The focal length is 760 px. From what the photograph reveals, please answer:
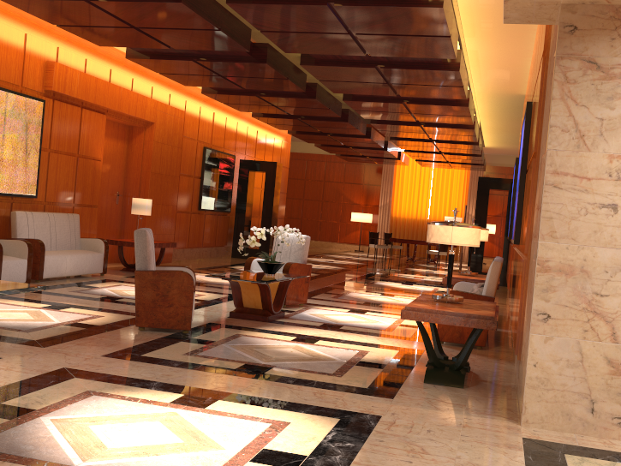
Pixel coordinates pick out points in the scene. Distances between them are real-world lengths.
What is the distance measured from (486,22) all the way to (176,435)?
27.7 feet

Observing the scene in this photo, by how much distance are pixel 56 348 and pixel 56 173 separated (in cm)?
622

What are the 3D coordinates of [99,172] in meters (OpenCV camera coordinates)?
(-3.60, -1.03, 12.95)

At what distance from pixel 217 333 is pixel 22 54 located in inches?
223

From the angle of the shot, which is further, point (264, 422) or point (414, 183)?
point (414, 183)

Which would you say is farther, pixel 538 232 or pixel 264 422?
pixel 538 232

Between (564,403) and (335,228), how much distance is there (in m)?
25.6

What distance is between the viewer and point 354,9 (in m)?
7.41

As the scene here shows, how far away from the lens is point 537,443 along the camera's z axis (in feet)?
14.9

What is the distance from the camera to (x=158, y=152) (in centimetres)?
1474

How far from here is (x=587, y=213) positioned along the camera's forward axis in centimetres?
483

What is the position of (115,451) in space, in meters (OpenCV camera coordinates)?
(-0.95, 1.07, 3.72)

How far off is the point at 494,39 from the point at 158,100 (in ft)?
21.8

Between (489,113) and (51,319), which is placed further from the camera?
(489,113)

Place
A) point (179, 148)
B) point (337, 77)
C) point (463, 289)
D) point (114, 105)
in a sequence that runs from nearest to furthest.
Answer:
point (463, 289)
point (337, 77)
point (114, 105)
point (179, 148)

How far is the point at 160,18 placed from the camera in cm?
845

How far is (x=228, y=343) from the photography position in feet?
22.8

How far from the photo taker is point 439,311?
228 inches

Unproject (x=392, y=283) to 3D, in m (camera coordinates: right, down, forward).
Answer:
(1.70, 1.03, 15.69)

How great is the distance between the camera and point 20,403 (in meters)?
4.40

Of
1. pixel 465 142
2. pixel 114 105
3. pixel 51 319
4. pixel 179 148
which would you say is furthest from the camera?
pixel 465 142

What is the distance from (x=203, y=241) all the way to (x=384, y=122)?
5.12 m

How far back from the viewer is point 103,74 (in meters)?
12.8
